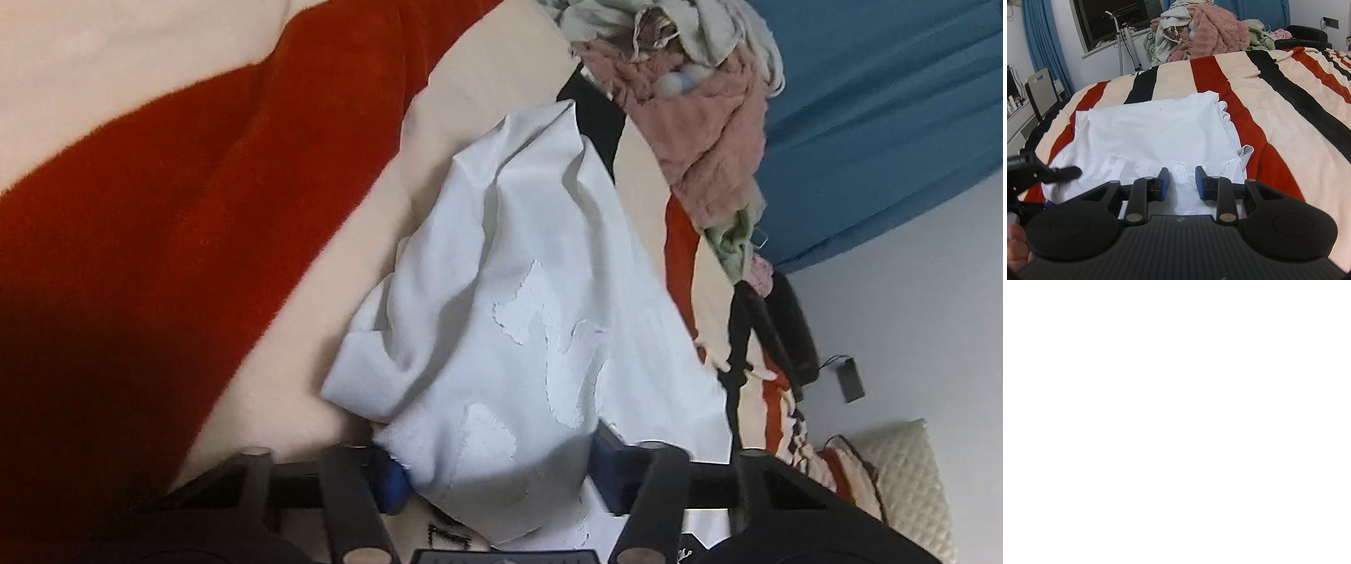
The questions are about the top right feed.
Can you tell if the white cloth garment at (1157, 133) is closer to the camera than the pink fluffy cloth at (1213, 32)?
Yes

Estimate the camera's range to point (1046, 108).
37.9 inches

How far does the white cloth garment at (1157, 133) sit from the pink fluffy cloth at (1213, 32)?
37.8 inches

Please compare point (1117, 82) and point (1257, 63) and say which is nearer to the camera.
Point (1257, 63)

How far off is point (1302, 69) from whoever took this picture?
14.8 inches

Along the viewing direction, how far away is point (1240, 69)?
16.8 inches

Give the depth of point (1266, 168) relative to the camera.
6.9 inches

